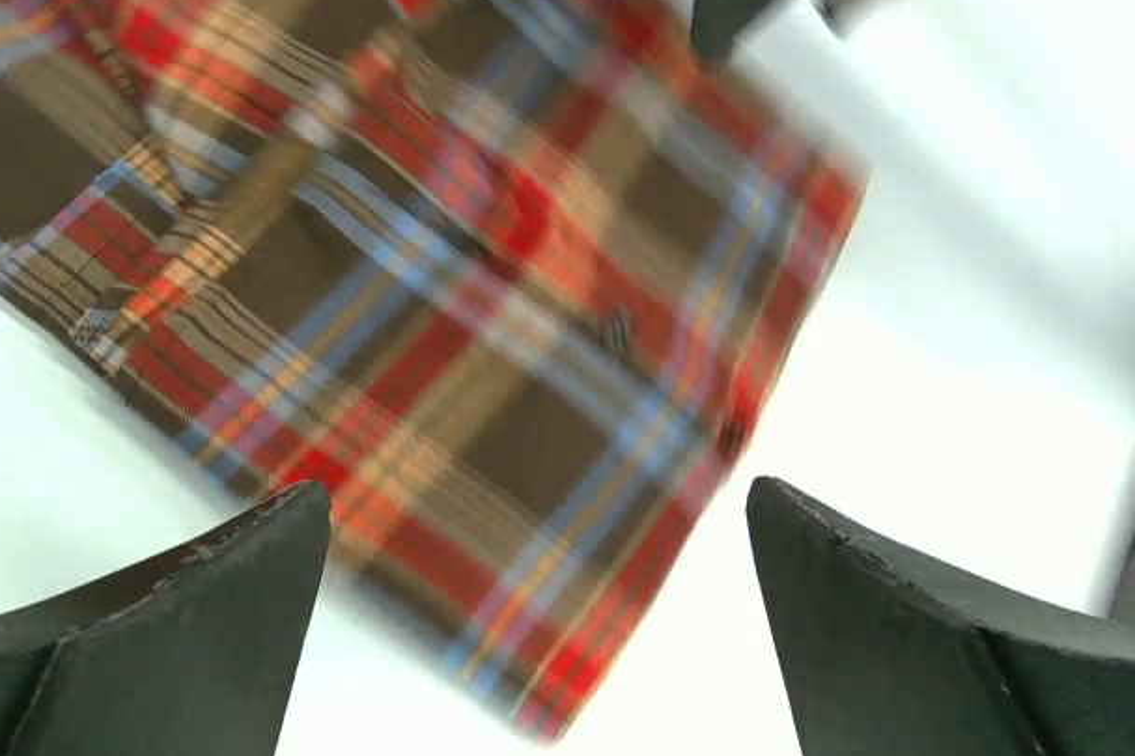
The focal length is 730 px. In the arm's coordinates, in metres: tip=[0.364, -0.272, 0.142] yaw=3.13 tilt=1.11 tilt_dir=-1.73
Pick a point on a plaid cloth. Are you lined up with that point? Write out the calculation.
Plaid cloth: pixel (415, 234)
Where the gripper would land if lowered straight down: (443, 519)
Error right in the image ~ -0.013 m
Error up in the image ~ 0.104 m
Image right, in the arm's axes = (cos(yaw), sin(yaw)) = (cos(3.13), sin(3.13)) = (-1.000, 0.012)
Image up, in the arm's axes = (-sin(yaw), cos(yaw)) = (-0.012, -1.000)
Move = error right * image right + error up * image up = -0.013 * (-1.000, 0.012) + 0.104 * (-0.012, -1.000) = (0.012, -0.104) m
Goal = tip + move = (0.364, -0.272) + (0.012, -0.104) = (0.376, -0.376) m
Distance to move = sqrt(0.012**2 + (-0.104)**2) = 0.105 m
Lined up (within 0.02 m)? 0.105 >= 0.02, so no
